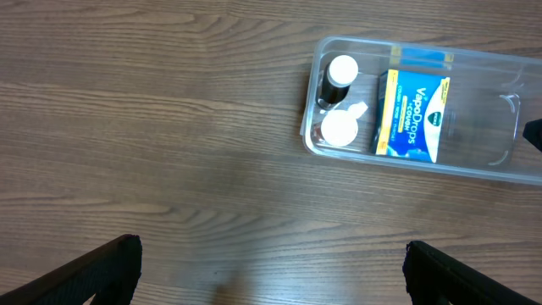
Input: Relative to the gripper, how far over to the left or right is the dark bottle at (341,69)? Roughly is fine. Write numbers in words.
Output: seven centimetres to the right
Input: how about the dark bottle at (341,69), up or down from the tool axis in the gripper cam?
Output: up
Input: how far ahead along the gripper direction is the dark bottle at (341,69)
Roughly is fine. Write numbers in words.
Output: twenty-two centimetres
